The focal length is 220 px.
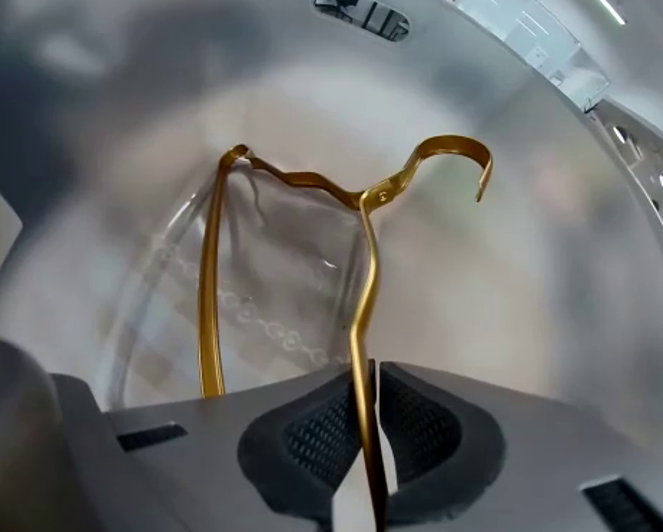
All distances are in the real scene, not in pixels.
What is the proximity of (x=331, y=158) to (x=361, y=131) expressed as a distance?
12.5cm

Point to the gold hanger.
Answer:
(371, 270)

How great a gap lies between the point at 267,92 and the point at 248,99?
1.94 inches

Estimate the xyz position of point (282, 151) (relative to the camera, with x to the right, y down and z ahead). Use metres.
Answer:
(-0.083, -0.182, 0.326)

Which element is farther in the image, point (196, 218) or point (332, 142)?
point (332, 142)

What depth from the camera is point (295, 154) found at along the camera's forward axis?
0.33 m

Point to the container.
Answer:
[88,72]

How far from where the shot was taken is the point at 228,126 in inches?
12.47

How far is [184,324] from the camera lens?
0.21 metres

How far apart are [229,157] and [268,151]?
0.208 ft

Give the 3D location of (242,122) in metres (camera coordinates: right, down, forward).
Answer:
(-0.162, -0.241, 0.328)

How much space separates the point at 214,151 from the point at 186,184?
6.7 centimetres

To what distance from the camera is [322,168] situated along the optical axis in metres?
0.33

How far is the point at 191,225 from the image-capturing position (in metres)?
0.25

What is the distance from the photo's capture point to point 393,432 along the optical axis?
85 mm

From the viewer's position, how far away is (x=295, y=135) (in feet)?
1.14

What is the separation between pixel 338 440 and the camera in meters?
0.08
